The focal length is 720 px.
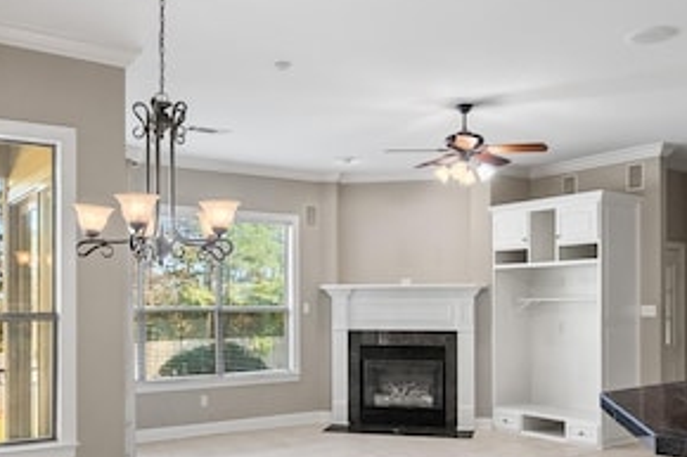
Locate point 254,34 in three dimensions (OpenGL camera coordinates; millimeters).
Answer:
(-536, 1125, -4403)

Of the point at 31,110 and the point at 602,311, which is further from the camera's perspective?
the point at 602,311

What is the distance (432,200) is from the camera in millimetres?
8648

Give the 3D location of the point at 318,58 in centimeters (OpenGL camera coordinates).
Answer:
(-17, 108, -481)

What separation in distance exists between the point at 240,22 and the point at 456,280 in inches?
194

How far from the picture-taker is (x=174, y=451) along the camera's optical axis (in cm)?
684

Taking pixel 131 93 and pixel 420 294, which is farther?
pixel 420 294

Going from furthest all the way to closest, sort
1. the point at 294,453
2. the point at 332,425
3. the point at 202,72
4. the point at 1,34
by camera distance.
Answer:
1. the point at 332,425
2. the point at 294,453
3. the point at 202,72
4. the point at 1,34

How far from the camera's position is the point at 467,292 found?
8119 mm

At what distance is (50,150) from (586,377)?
19.1 ft

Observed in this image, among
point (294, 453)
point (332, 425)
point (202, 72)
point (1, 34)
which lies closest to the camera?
point (1, 34)

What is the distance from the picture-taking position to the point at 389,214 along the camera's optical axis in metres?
8.75

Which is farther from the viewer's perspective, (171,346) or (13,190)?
(171,346)

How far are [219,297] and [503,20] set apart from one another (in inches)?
189

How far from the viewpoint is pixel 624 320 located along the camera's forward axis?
24.3ft

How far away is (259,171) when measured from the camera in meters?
8.33

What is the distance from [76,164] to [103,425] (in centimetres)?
157

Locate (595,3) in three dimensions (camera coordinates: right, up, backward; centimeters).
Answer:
(131, 116, -402)

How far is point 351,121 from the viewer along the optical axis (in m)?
6.39

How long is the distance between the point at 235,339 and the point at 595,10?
530cm

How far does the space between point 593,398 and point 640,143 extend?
8.62 feet

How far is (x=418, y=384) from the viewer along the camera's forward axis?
8.28 m

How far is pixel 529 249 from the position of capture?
7.88 meters
